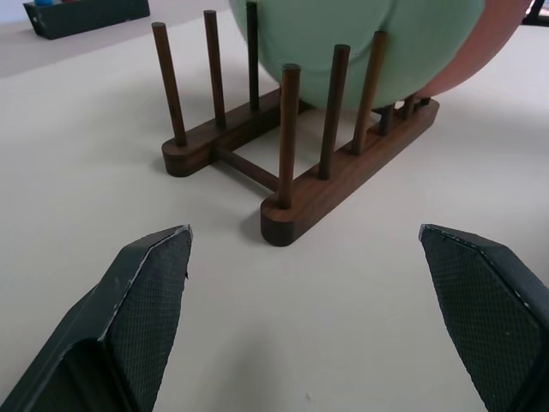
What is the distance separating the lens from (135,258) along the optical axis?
0.070m

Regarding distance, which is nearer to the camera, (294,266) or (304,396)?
(304,396)

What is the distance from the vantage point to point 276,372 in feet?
0.460

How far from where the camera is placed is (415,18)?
0.183 m

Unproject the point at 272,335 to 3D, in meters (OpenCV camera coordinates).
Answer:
(-0.001, 0.058, 0.153)

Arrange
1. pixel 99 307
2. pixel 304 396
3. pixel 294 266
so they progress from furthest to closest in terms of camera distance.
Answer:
1. pixel 294 266
2. pixel 304 396
3. pixel 99 307

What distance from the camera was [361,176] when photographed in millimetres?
236

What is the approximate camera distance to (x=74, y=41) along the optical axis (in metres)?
0.475

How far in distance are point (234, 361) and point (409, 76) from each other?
19.0cm

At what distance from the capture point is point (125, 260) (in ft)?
0.231

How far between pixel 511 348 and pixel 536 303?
0.034ft

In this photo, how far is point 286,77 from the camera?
150mm

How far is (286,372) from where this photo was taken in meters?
0.140

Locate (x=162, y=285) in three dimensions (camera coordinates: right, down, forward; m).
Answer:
(-0.026, 0.018, 0.078)

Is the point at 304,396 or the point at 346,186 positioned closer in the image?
the point at 304,396

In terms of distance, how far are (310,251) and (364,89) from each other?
104 mm

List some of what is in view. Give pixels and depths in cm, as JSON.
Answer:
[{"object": "rack", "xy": [343, 184], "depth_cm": 21.7}]

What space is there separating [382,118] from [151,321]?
0.750 ft
